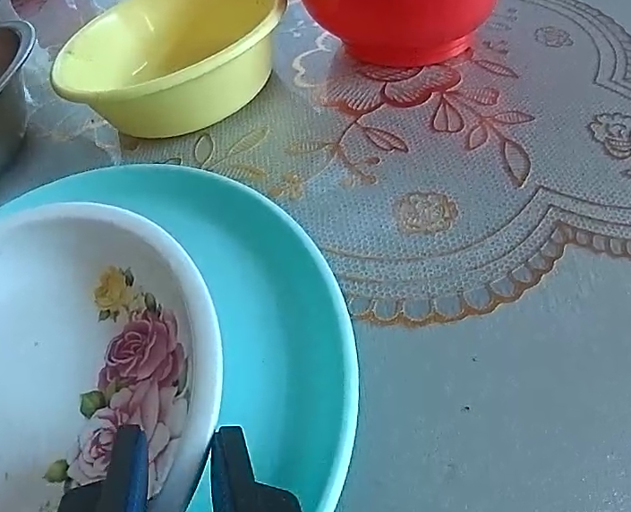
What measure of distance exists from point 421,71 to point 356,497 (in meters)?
0.187

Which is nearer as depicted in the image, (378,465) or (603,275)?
(378,465)

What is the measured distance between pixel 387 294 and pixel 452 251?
0.027 meters

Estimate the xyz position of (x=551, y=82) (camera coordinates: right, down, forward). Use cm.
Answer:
(11.0, -7.7, 22.4)

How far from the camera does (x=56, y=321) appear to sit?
0.552 ft

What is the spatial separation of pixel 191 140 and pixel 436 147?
0.350ft

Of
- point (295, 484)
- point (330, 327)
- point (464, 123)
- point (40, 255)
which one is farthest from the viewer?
point (464, 123)

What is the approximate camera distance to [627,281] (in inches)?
6.18

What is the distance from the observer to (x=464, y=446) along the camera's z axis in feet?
0.444

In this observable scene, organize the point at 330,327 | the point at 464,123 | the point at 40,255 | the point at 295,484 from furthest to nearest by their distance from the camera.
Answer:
1. the point at 464,123
2. the point at 40,255
3. the point at 330,327
4. the point at 295,484

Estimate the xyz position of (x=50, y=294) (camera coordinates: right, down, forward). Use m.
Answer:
(-0.090, 0.013, 0.172)

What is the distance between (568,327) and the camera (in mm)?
152

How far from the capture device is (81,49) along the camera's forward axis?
249mm

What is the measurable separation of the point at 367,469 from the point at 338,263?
69 millimetres

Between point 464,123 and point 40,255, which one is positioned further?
point 464,123

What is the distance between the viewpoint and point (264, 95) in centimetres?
25.1

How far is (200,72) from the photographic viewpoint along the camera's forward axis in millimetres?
201

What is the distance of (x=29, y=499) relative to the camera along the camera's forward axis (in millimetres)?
131

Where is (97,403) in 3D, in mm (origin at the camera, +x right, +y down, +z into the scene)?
(-63, 44, 149)

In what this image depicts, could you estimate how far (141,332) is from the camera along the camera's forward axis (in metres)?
0.158

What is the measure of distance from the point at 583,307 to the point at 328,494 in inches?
3.74

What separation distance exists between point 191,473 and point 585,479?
0.101m

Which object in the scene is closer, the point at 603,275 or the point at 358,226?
the point at 603,275
